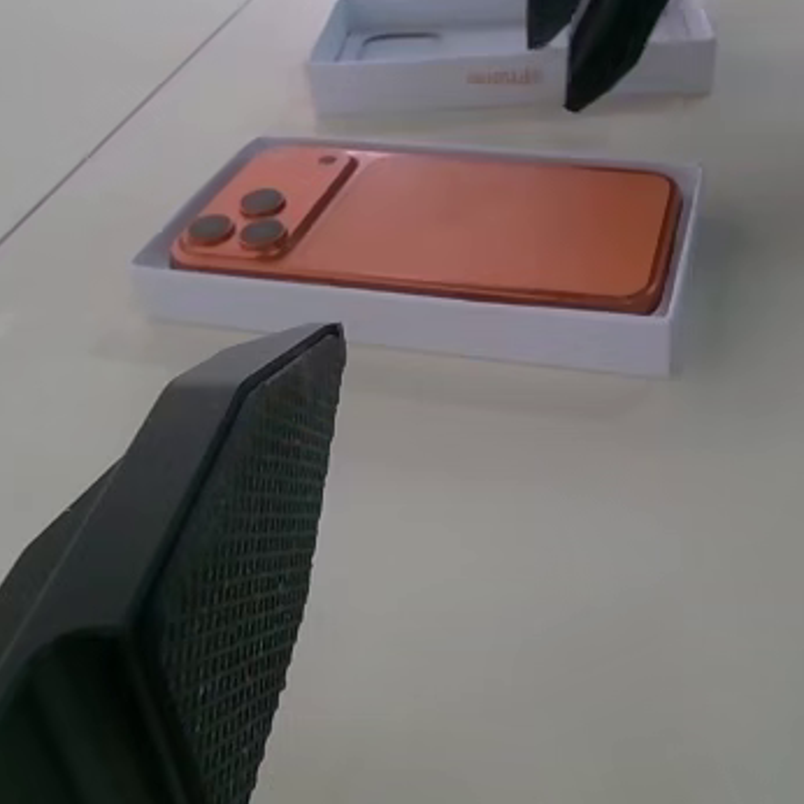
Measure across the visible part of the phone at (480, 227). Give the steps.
Actual span ~ 15.4 cm
Edges: (206, 204), (674, 244)
Span in pixels = sqrt((674 - 206)**2 + (244 - 204)**2) = 470 px
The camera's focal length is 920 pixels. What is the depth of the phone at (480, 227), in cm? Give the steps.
Distance = focal length * actual span / span in pixels = 920 * 15.4 / 470 = 30.1 cm
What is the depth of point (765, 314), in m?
0.278
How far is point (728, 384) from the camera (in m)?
0.254
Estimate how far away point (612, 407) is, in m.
0.250
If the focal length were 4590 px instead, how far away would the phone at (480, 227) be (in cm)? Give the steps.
Distance = focal length * actual span / span in pixels = 4590 * 15.4 / 470 = 150.4 cm
